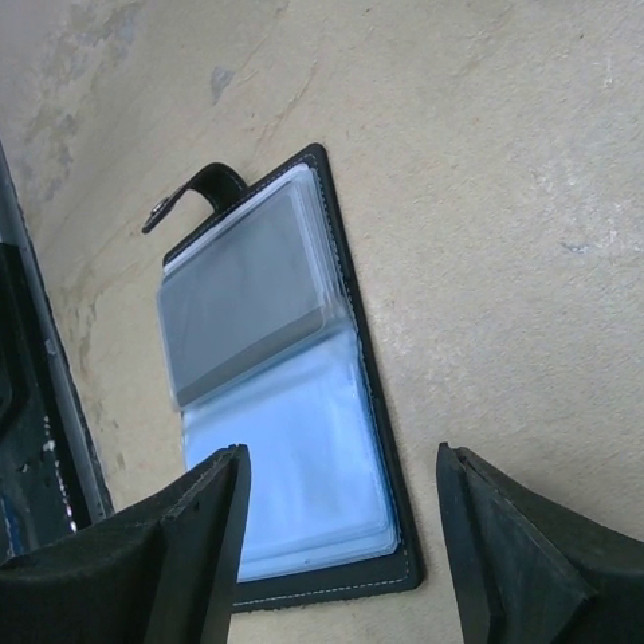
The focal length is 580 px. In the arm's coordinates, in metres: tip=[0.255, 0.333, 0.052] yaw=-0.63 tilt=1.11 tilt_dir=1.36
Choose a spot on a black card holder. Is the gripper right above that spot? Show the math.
Black card holder: at (389, 573)
Where the gripper would land: (426, 429)
Error right in the image ≈ -0.010 m
Error up in the image ≈ -0.043 m
Image right, in the arm's axes = (cos(yaw), sin(yaw)) = (cos(-0.63), sin(-0.63)) = (0.808, -0.589)
Image up, in the arm's axes = (-sin(yaw), cos(yaw)) = (0.589, 0.808)
Move = error right × image right + error up × image up = -0.010 × (0.808, -0.589) + (-0.043) × (0.589, 0.808) = (-0.033, -0.029) m
Target = tip + move = (0.255, 0.333) + (-0.033, -0.029) = (0.222, 0.304) m
Distance to move = √((-0.033)² + (-0.029)²) = 0.044 m
Lined up (within 0.02 m)? 0.044 ≥ 0.02, so no
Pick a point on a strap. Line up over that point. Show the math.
Strap: at (216, 181)
Where the gripper would land: (426, 429)
Error right in the image ≈ -0.094 m
Error up in the image ≈ 0.101 m
Image right, in the arm's axes = (cos(yaw), sin(yaw)) = (cos(-0.63), sin(-0.63)) = (0.808, -0.589)
Image up, in the arm's axes = (-sin(yaw), cos(yaw)) = (0.589, 0.808)
Move = error right × image right + error up × image up = -0.094 × (0.808, -0.589) + 0.101 × (0.589, 0.808) = (-0.016, 0.137) m
Target = tip + move = (0.255, 0.333) + (-0.016, 0.137) = (0.239, 0.470) m
Distance to move = √((-0.016)² + 0.137²) = 0.138 m
Lined up already (within 0.02 m)? 0.138 ≥ 0.02, so no
